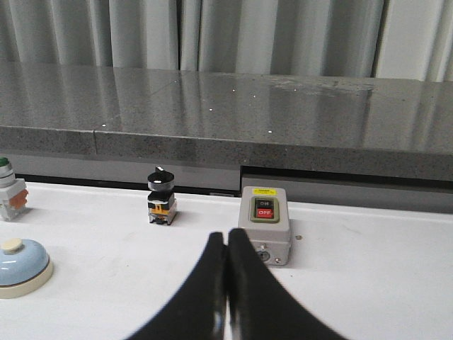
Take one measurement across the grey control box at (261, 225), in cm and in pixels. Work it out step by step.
True size ≈ 5.6 cm
Edges: (238, 225), (289, 225)
Apparent size = 289 - 238 = 51 px
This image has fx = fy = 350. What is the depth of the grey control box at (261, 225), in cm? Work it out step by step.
Distance = focal length * true size / apparent size = 350 * 5.6 / 51 = 38.4 cm
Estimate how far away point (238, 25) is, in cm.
106.1
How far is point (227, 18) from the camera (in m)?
1.041
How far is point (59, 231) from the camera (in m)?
0.451
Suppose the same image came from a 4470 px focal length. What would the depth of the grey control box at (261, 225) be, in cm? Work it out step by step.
Distance = focal length * true size / apparent size = 4470 * 5.6 / 51 = 490.8 cm
